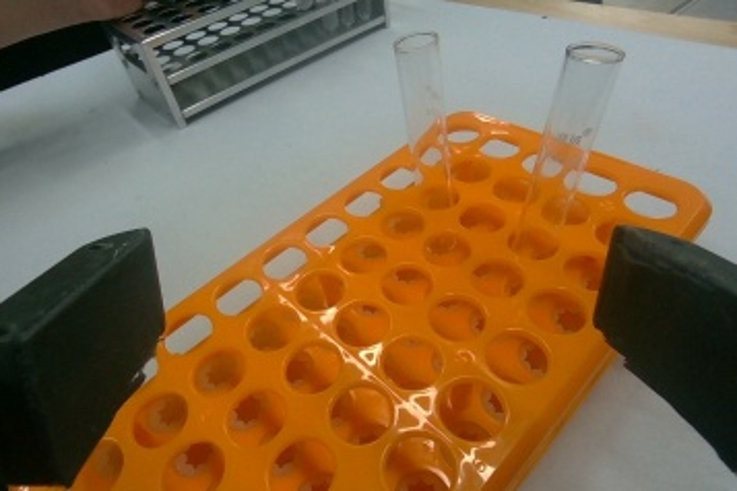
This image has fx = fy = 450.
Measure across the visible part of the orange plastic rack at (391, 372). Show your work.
Actual span ≈ 12.4 cm
Edges: (254, 251), (543, 451)
Span in pixels = √((543 - 254)² + (451 - 251)²) = 351 px
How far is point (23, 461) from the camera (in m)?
0.06
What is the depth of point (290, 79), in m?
0.41
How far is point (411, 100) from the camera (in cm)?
16.0
